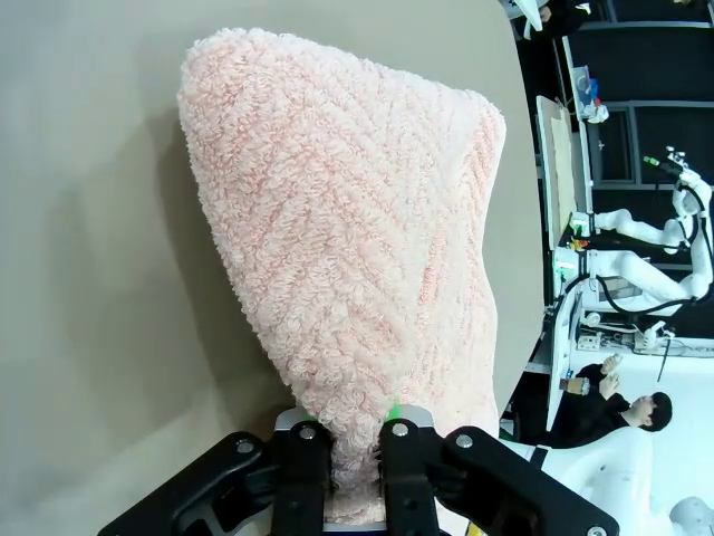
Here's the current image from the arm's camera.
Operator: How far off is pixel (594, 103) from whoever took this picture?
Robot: 3.15m
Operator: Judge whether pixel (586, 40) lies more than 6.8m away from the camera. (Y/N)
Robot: N
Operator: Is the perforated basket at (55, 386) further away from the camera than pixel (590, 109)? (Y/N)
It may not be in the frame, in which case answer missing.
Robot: missing
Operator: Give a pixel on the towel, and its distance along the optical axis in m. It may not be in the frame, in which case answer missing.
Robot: (357, 223), 0.11m
